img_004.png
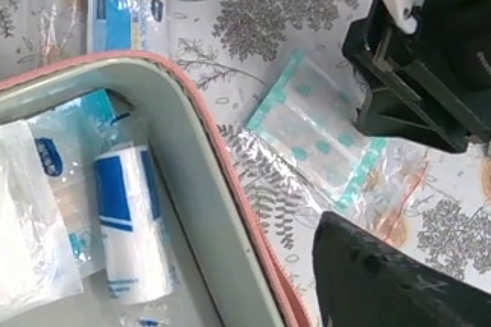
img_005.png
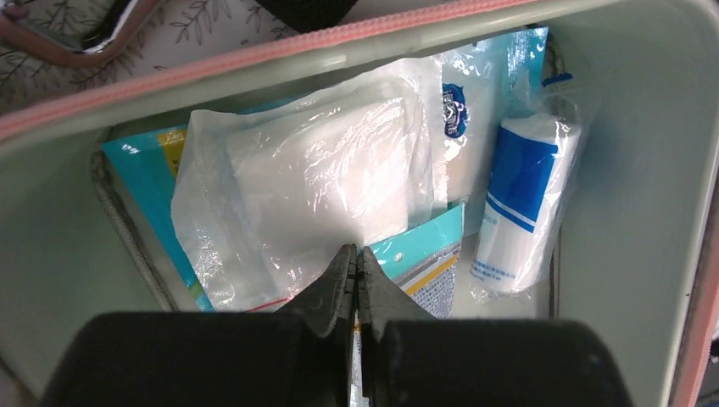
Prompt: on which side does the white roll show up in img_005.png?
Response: right

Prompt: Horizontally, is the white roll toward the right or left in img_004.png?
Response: left

